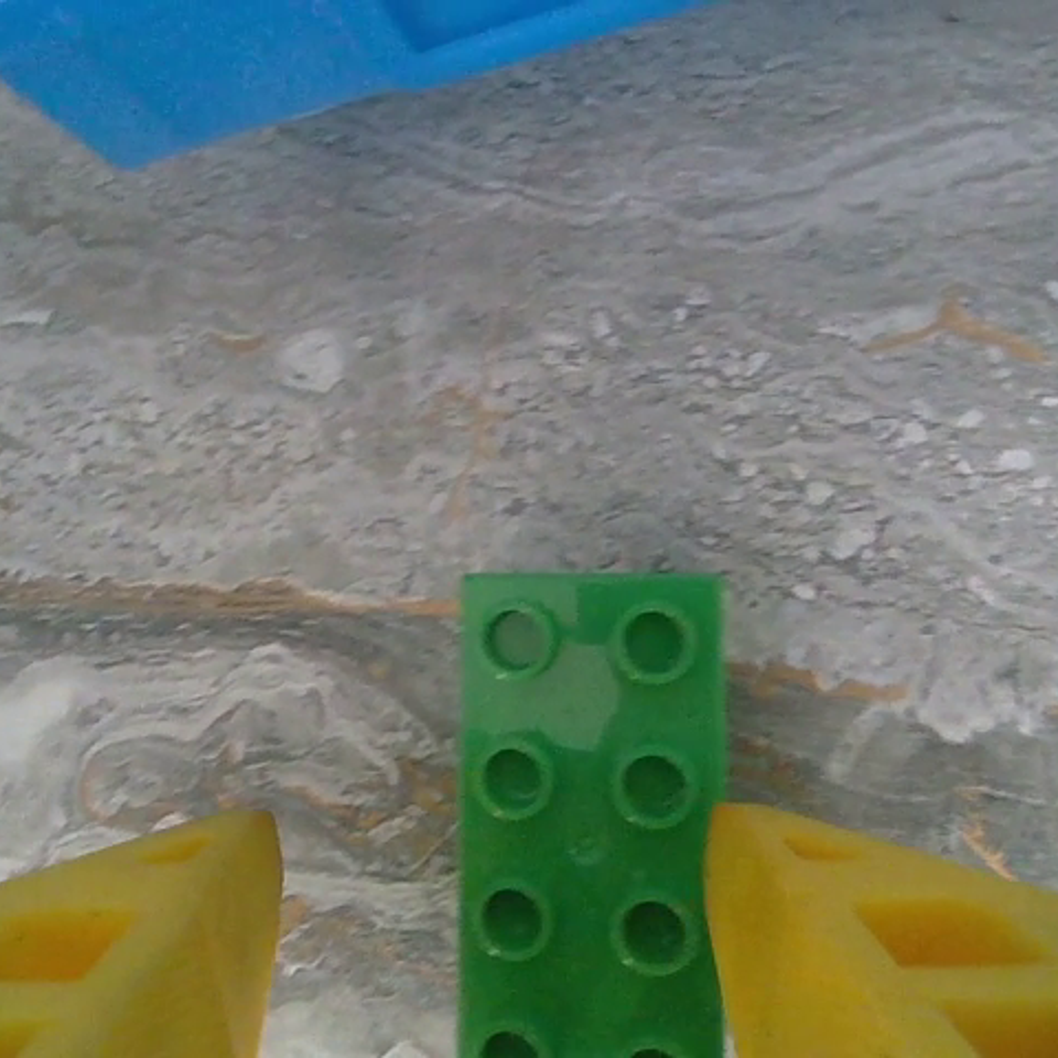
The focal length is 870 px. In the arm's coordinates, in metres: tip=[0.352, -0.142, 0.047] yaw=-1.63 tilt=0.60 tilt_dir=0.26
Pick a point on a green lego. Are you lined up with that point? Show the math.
Green lego: at (596, 838)
Going straight down, the gripper lands at: (506, 834)
Gap right in the picture ≈ 0.011 m
Gap up in the picture ≈ 0.000 m
Picture right, in the arm's axes = (cos(yaw), sin(yaw)) = (cos(-1.63), sin(-1.63)) = (-0.059, -0.998)
Picture up, in the arm's axes = (-sin(yaw), cos(yaw)) = (0.998, -0.059)
Move = gap right × picture right + gap up × picture up = 0.011 × (-0.059, -0.998) + 0.000 × (0.998, -0.059) = (-0.001, -0.011) m
Target = tip + move = (0.352, -0.142) + (-0.001, -0.011) = (0.351, -0.153) m
Distance to move = √((-0.001)² + (-0.011)²) = 0.011 m
Lined up (within 0.02 m)? 0.011 < 0.02, so yes
